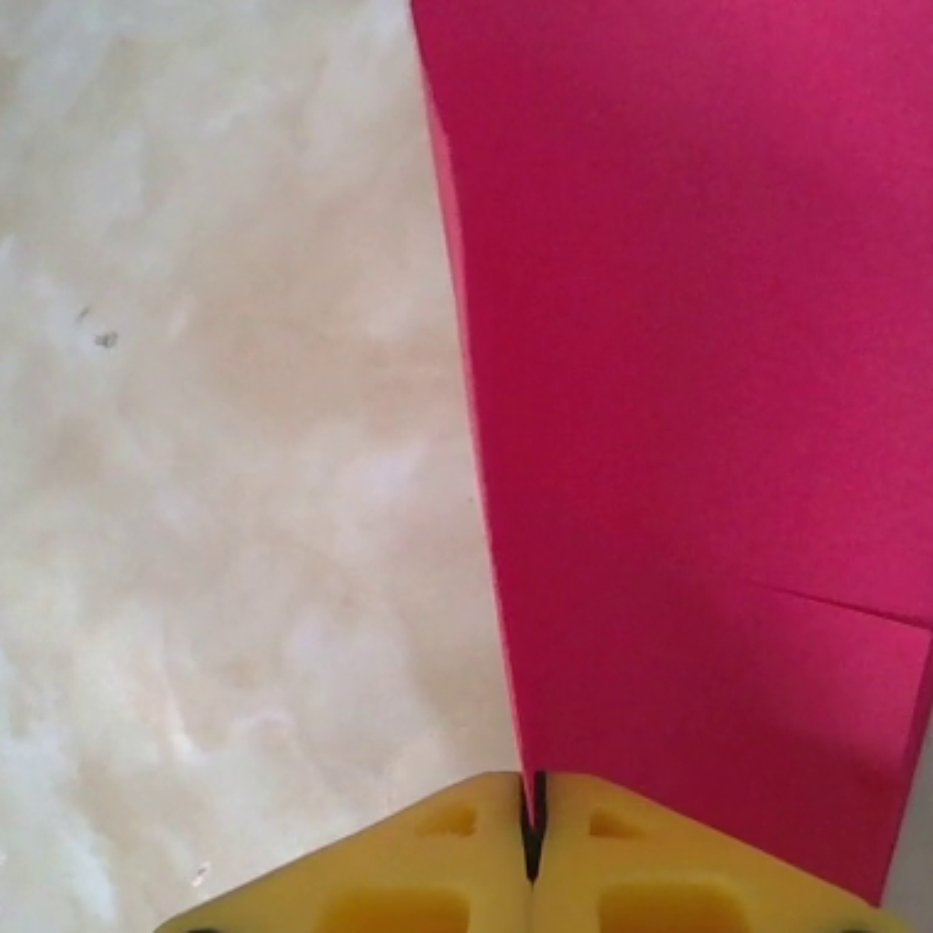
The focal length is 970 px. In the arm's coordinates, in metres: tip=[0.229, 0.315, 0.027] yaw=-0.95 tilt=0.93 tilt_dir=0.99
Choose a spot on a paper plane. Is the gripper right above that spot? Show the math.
Paper plane: pixel (728, 282)
Spot straight below the gripper: (603, 831)
Offset right in the image ≈ 0.021 m
Offset up in the image ≈ 0.064 m
Image right, in the arm's axes = (cos(yaw), sin(yaw)) = (cos(-0.95), sin(-0.95)) = (0.582, -0.813)
Image up, in the arm's axes = (-sin(yaw), cos(yaw)) = (0.813, 0.582)
Move = offset right * image right + offset up * image up = 0.021 * (0.582, -0.813) + 0.064 * (0.813, 0.582) = (0.064, 0.020) m
Goal = tip + move = (0.229, 0.315) + (0.064, 0.020) = (0.293, 0.335) m
Distance to move = sqrt(0.064^2 + 0.020^2) = 0.067 m
Lined up (within 0.02 m)? 0.067 >= 0.02, so no
